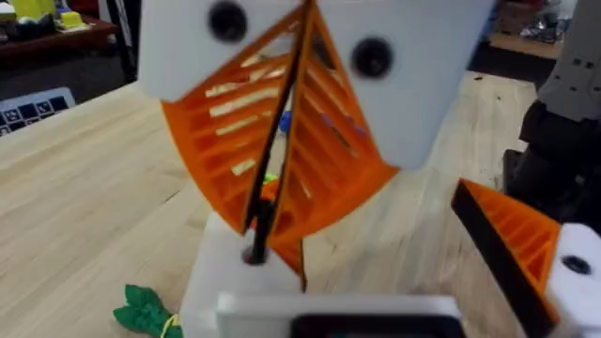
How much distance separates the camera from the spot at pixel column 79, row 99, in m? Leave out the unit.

2.617

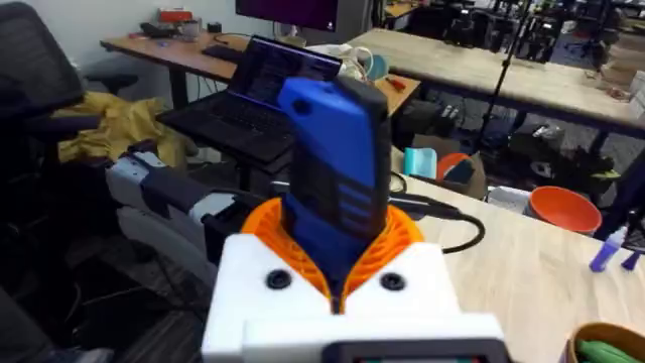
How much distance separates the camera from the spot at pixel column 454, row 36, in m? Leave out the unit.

2.475

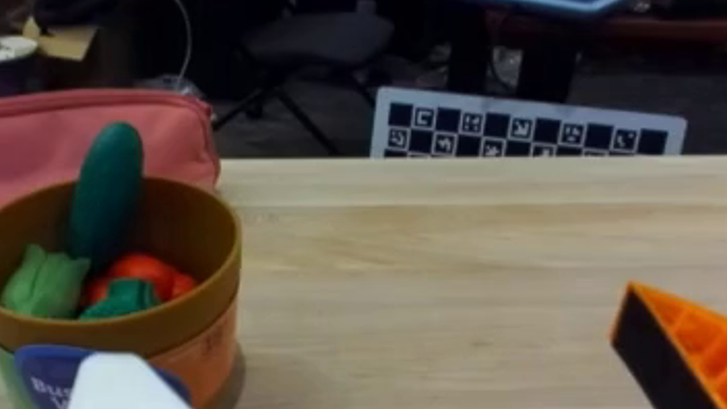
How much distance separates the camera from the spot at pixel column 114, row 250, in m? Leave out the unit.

0.427

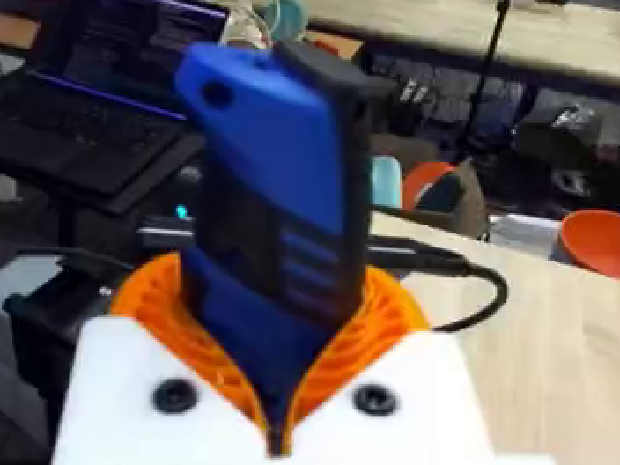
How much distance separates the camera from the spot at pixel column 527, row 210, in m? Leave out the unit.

2.334

